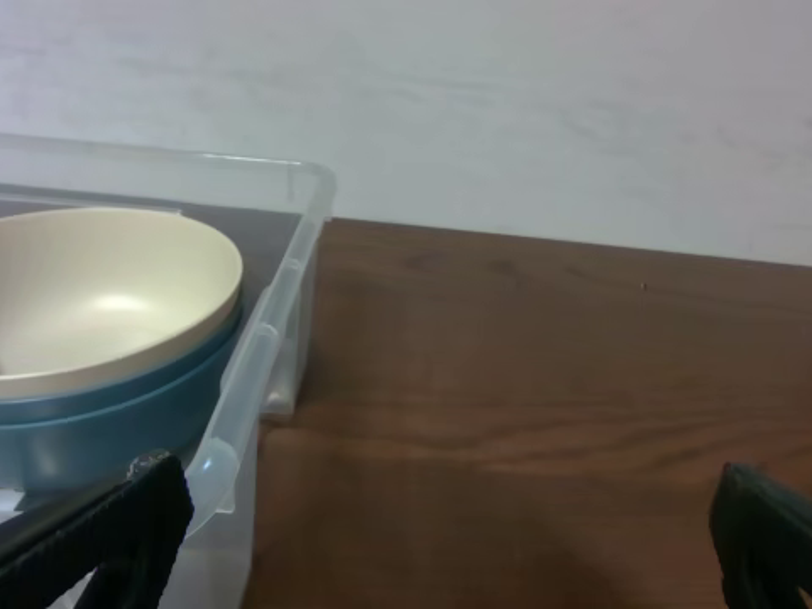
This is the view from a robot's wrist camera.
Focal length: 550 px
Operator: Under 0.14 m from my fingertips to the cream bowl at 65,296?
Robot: No
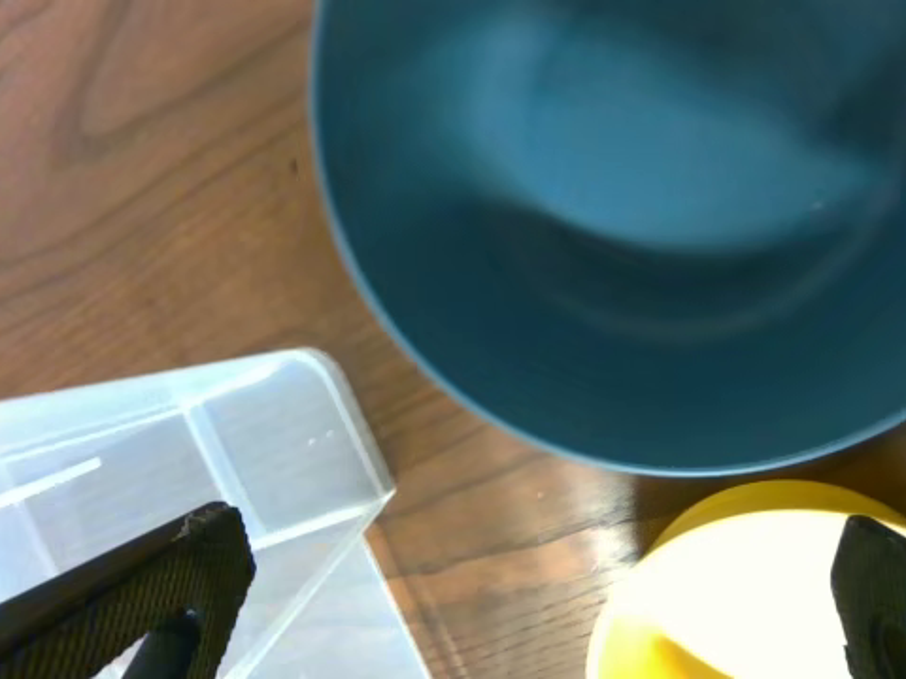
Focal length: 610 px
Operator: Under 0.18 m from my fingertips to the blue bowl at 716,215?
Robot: Yes
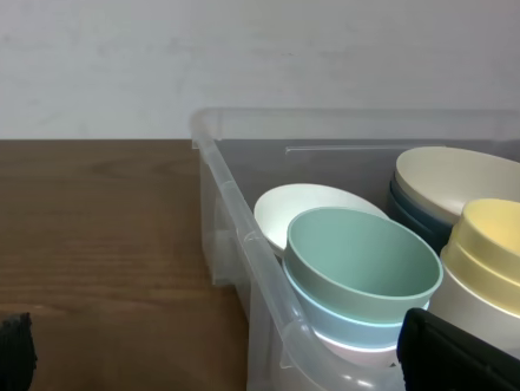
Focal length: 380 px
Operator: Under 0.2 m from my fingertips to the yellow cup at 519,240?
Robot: No
